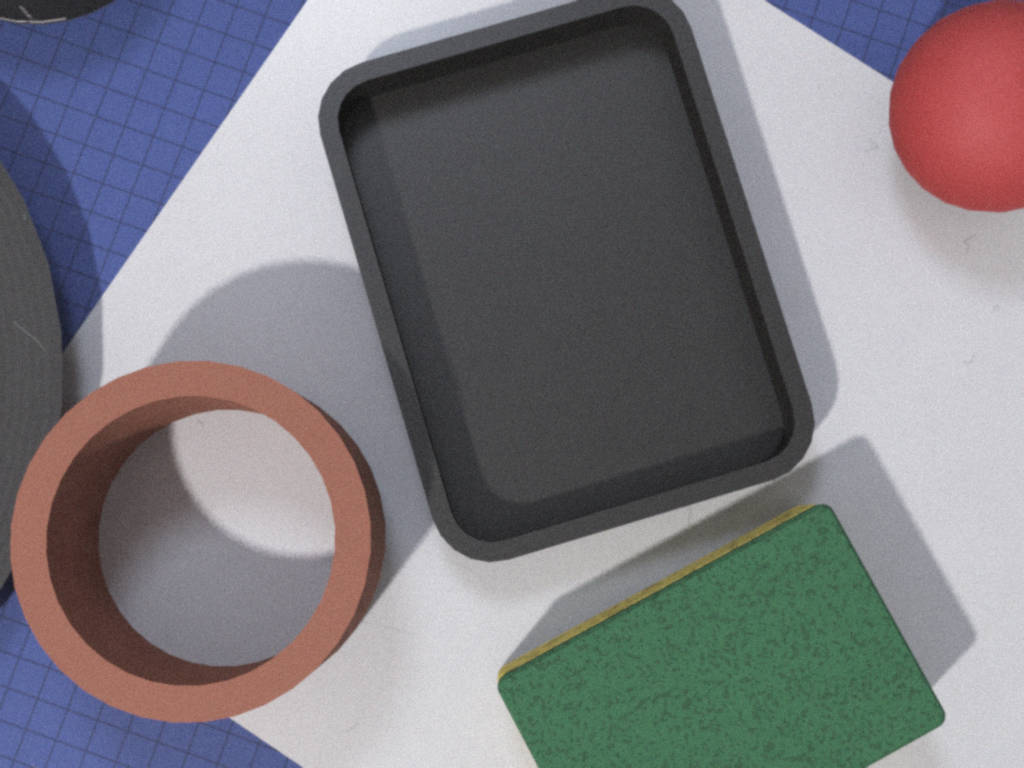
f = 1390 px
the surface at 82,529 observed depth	15.6 inches
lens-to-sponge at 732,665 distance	15.0 inches
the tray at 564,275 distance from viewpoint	16.5 inches
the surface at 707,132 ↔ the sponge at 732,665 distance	6.0 inches
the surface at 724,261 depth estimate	16.5 inches
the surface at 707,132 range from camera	16.0 inches
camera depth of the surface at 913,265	16.7 inches
